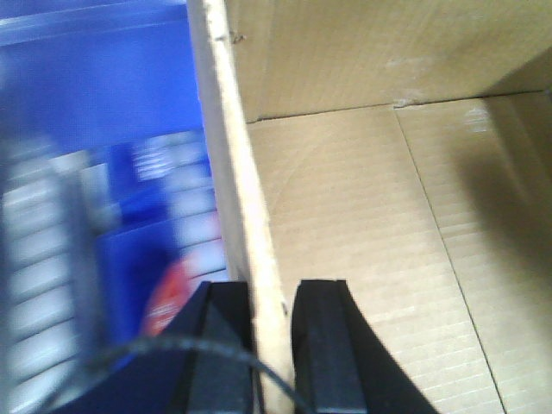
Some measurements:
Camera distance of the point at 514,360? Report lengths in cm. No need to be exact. 29
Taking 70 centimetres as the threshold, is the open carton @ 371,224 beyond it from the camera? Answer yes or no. no
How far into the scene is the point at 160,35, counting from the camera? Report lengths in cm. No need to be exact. 37
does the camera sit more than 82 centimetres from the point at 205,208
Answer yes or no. no
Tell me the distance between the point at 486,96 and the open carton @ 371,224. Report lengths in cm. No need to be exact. 17
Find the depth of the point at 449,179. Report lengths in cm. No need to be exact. 33
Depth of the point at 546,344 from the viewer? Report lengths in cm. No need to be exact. 29
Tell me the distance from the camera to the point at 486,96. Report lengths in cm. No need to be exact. 37
